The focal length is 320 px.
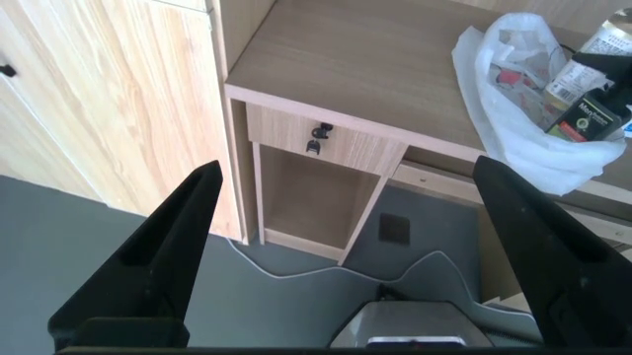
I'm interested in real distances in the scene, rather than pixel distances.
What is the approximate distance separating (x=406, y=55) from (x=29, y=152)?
1.035 meters

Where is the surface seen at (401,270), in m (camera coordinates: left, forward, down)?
(-0.289, 1.116, 0.294)

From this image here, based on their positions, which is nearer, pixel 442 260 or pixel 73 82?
pixel 73 82

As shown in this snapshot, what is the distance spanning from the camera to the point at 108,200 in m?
1.032

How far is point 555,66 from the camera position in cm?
57.9

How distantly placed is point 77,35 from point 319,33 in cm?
40.7

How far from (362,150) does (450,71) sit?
0.759ft

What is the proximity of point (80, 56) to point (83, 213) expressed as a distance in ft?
2.415

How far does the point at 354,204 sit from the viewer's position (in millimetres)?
1081

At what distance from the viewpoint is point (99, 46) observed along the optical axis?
1.716 ft

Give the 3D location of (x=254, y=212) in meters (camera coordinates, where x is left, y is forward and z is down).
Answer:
(0.191, 1.000, 0.085)

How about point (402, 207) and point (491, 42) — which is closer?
point (491, 42)

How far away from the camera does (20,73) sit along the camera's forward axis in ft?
2.057

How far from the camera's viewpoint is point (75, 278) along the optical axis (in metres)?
0.980

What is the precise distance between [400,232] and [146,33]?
0.995m

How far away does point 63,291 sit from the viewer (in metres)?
0.958

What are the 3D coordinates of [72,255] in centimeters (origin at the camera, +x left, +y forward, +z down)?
(76.4, 101.4, 22.2)

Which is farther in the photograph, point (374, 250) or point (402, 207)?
point (402, 207)

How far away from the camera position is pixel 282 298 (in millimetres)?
1019

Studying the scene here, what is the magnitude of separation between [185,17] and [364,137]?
32.4 cm

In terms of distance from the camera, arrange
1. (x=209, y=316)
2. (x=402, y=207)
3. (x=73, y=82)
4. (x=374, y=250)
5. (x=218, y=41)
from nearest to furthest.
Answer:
(x=218, y=41), (x=73, y=82), (x=209, y=316), (x=374, y=250), (x=402, y=207)

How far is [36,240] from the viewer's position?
1.028 metres

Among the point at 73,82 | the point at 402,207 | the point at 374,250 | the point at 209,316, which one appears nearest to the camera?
the point at 73,82
